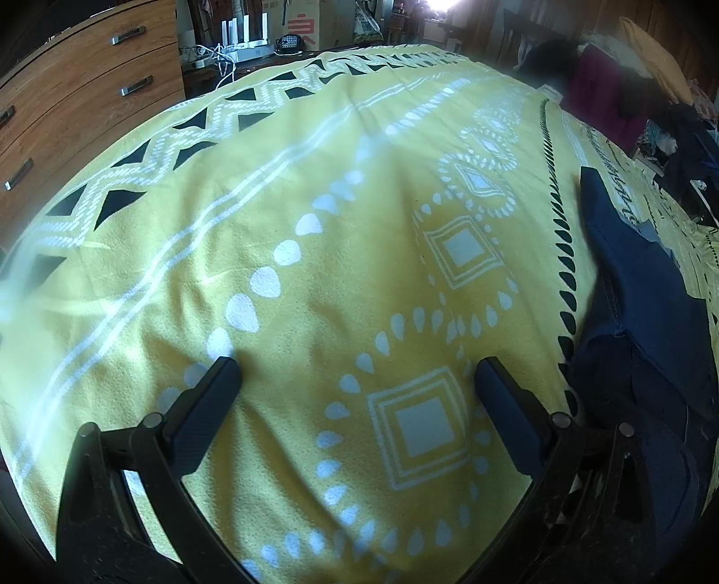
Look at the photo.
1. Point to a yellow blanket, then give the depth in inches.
(315,252), 5.1 inches
